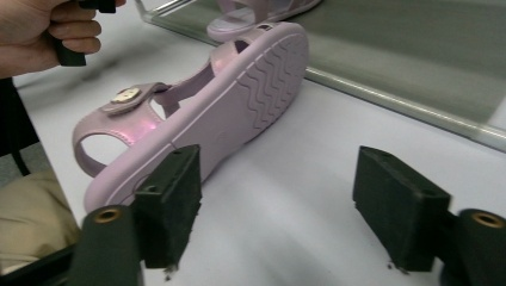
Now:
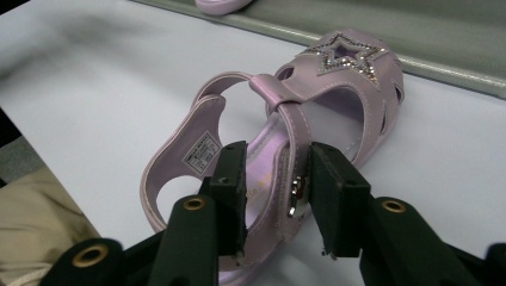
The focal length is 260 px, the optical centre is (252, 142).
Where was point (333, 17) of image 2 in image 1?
[328, 52]
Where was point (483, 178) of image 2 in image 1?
hidden
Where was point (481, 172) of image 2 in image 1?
hidden
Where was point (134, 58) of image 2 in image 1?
[144, 75]
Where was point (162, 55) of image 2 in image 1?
[170, 74]
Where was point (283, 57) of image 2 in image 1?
hidden
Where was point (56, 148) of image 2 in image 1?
[60, 148]
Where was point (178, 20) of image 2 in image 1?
[190, 45]
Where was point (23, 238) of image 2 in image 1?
[21, 231]
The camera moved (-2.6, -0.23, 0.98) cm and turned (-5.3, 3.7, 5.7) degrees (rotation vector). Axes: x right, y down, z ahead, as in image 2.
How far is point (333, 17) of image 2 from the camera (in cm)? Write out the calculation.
Match in image 1: (328, 52)
Lens distortion: small
Corrected for the turn = (328, 52) rotated by (5.3, -3.7, -5.7) degrees = (302, 19)
Parallax in x = 302 − 333 = -31 px
Pixels from centre = 302 − 252 = 50 px
Depth = (focal length × move right − pixels from centre × move ahead) / parallax = (260 × (-2.6) − 50 × 0.98) / (-31) = (-676 − 49) / (-31) = -725 / (-31) = 23.4 cm
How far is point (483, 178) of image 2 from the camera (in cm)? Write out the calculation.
Match in image 1: hidden, so can't triangulate
Depth ≈ 13.1 cm
